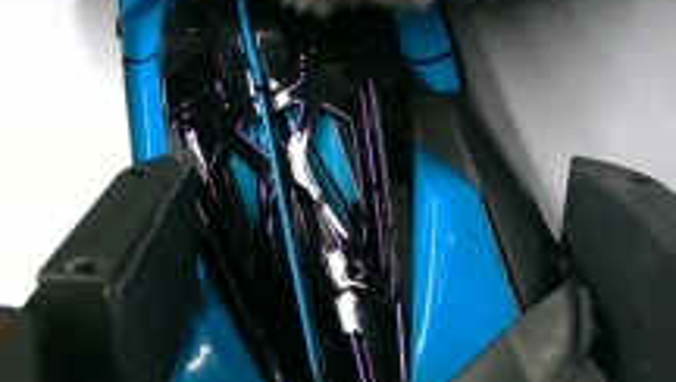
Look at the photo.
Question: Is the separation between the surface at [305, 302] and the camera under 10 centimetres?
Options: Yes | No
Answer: Yes

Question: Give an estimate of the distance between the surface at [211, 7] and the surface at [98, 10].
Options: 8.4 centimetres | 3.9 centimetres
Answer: 8.4 centimetres

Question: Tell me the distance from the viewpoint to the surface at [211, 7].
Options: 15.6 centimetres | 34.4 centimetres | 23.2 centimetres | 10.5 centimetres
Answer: 10.5 centimetres

